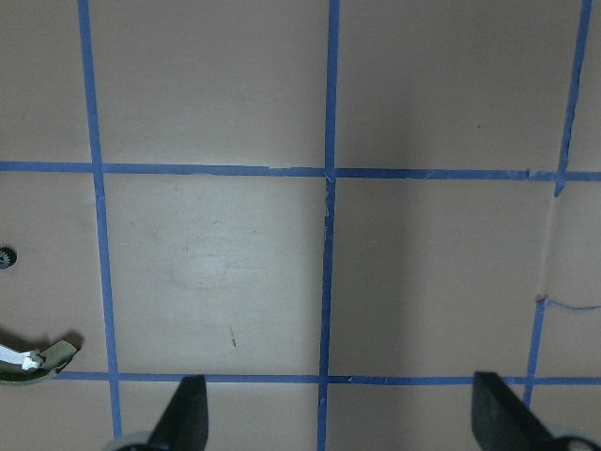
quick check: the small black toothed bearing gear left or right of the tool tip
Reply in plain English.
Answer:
It's left for the small black toothed bearing gear.
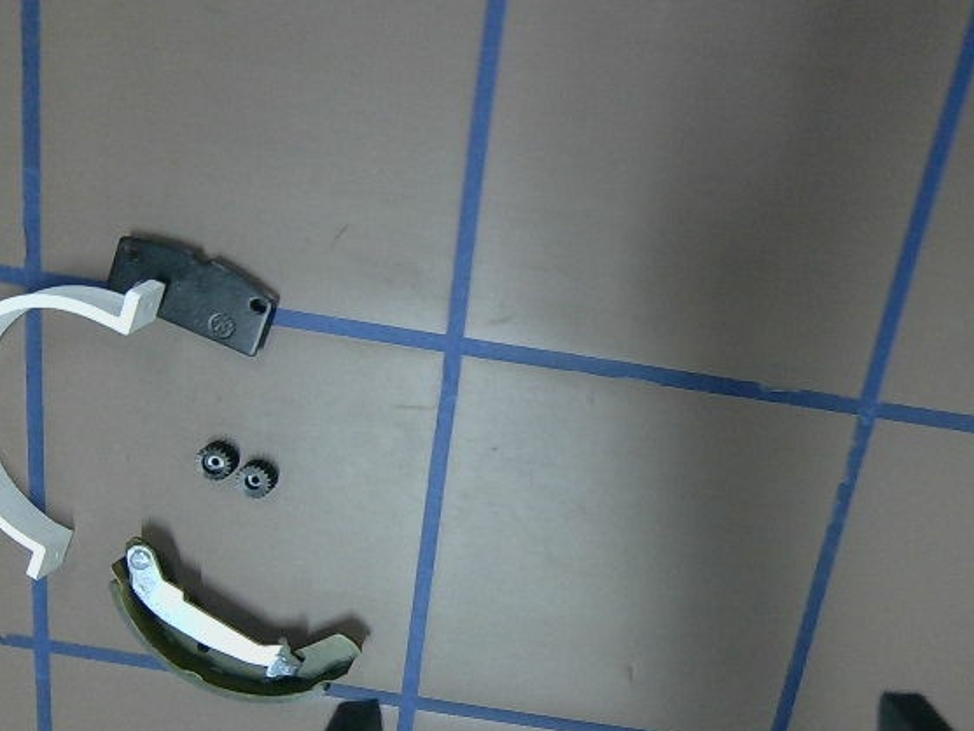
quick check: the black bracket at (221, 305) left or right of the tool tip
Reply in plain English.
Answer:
It's left for the black bracket at (221, 305).
